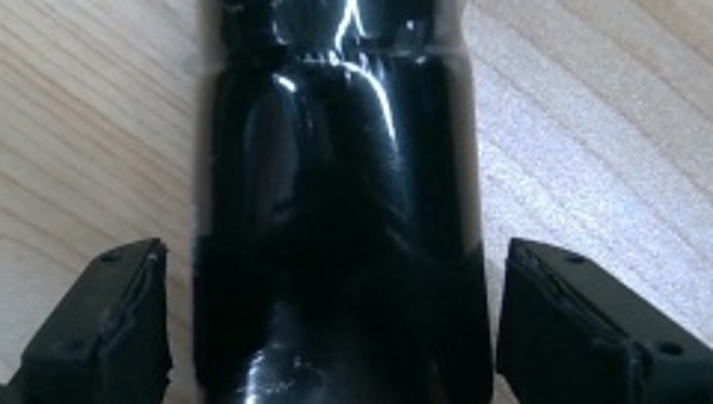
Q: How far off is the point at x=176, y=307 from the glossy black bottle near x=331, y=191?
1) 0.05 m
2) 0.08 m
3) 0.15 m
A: 1) 0.05 m
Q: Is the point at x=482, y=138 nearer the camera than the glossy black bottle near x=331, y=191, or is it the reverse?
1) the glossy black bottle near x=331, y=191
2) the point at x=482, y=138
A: 1) the glossy black bottle near x=331, y=191
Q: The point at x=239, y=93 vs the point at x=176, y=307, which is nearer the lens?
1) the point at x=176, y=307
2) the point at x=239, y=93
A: 2) the point at x=239, y=93
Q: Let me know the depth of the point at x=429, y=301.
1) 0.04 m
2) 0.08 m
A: 2) 0.08 m
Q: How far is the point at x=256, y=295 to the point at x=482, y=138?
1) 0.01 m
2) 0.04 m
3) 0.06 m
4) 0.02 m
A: 3) 0.06 m
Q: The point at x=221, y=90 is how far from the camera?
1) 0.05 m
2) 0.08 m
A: 2) 0.08 m
